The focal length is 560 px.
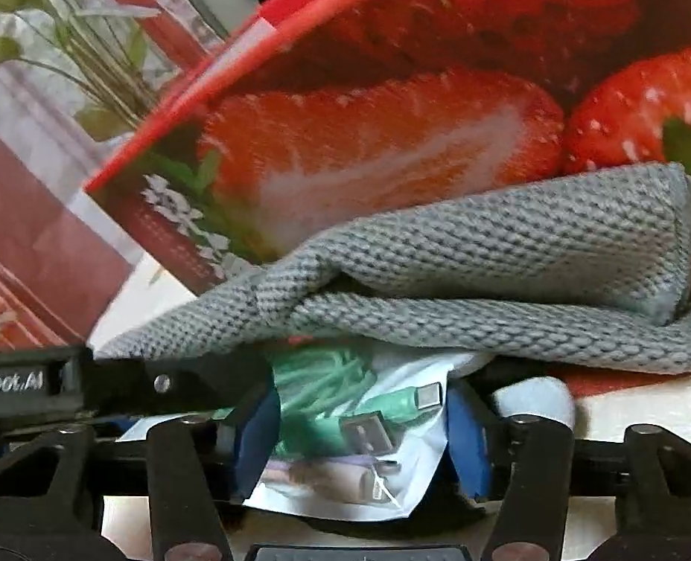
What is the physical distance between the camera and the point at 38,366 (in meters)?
0.14

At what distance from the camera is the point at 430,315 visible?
0.556 feet

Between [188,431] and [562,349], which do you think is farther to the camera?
[562,349]

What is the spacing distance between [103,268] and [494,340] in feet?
1.78

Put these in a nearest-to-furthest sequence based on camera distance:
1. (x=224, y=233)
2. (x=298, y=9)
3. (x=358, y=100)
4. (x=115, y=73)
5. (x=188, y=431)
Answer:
(x=188, y=431) → (x=358, y=100) → (x=224, y=233) → (x=298, y=9) → (x=115, y=73)

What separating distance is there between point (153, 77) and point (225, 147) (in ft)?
1.87

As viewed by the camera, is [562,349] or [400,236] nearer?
[562,349]

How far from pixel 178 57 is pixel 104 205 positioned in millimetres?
535

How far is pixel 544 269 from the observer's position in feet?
0.50

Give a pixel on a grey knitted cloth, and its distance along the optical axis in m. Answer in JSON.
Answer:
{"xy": [497, 264], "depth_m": 0.160}

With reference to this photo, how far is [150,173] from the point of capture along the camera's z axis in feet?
0.81

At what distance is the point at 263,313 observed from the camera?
206 millimetres

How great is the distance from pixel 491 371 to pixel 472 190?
63 millimetres

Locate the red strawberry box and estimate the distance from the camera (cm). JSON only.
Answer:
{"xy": [459, 62], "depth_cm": 15.1}

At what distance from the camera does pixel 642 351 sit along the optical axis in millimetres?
139

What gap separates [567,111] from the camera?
0.488 ft

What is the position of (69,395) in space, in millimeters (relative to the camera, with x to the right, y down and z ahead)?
(-76, 32, 138)

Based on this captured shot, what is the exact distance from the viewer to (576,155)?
159 mm

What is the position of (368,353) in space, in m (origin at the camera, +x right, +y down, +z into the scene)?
(0.008, 0.025, 0.189)
